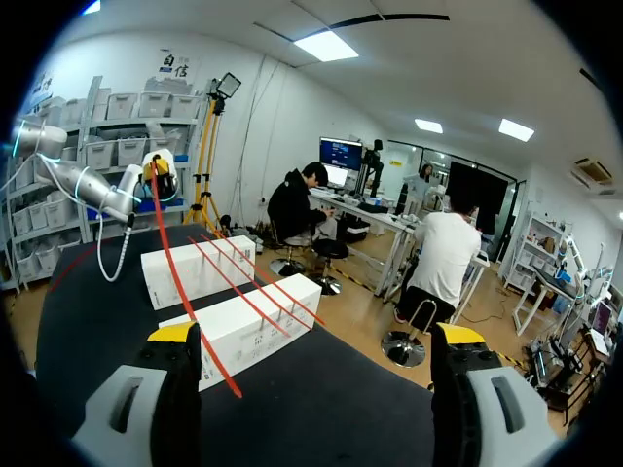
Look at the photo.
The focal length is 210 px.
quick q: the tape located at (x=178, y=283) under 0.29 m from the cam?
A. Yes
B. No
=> A.
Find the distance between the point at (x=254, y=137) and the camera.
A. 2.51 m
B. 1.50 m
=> A.
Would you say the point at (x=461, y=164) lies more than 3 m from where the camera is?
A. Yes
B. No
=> B.
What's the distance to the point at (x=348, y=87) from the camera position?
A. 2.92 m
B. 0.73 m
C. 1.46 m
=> A.
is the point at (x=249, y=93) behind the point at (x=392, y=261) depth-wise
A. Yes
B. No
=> A.
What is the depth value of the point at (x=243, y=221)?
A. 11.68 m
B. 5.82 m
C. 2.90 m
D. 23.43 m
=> C.
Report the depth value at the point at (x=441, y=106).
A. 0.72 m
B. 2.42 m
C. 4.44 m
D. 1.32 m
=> B.
